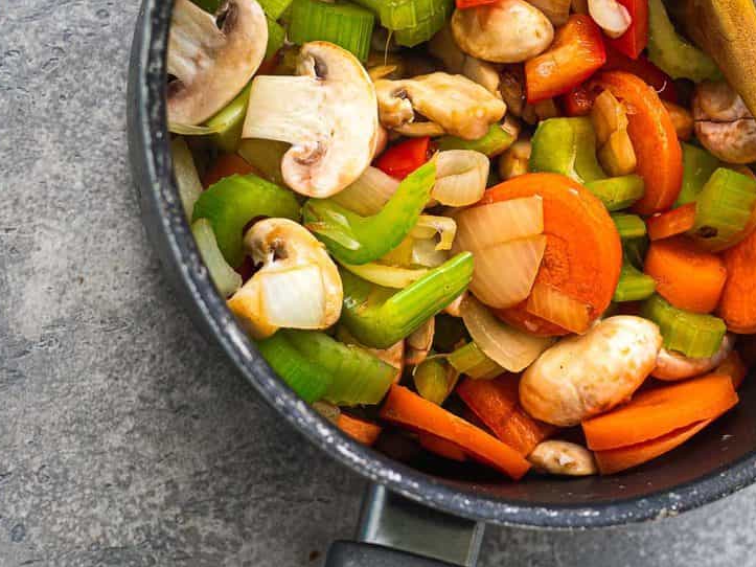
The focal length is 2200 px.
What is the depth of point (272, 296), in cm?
52.3
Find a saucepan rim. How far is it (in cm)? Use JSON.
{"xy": [201, 280], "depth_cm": 49.7}
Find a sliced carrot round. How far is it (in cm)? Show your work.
Pixel: (567, 248)
Edges: (552, 173), (586, 325)
Size in pixels = sqrt((586 - 552)^2 + (325 - 173)^2) = 156 px
Physical size ≈ 3.9 cm
Distance from the camera = focal length * physical size / size in pixels = 2200 * 3.9 / 156 = 55.0 cm
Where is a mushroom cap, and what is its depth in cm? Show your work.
Pixel: (318, 119)
Edges: (312, 42), (324, 198)
Size in pixels = sqrt((324 - 312)^2 + (198 - 42)^2) = 156 px
Physical size ≈ 3.8 cm
Distance from the camera = focal length * physical size / size in pixels = 2200 * 3.8 / 156 = 53.6 cm
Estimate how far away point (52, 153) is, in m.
0.58
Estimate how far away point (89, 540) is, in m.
0.59
